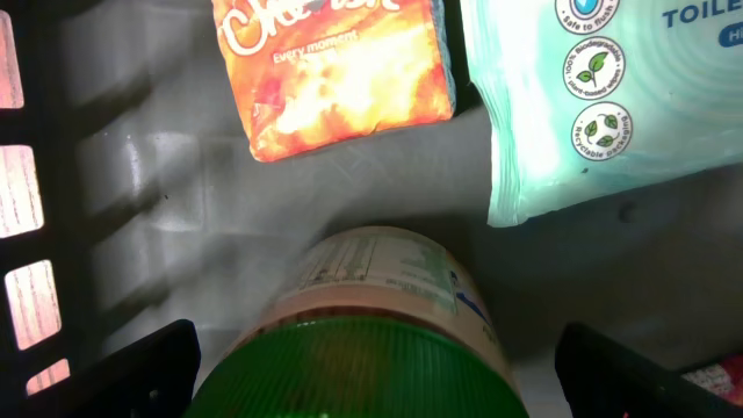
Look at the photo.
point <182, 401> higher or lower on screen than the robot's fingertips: lower
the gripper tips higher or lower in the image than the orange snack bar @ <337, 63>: lower
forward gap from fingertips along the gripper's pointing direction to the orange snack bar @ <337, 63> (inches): 0.8
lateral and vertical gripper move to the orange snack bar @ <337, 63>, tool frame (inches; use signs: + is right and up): [-0.3, 2.5]
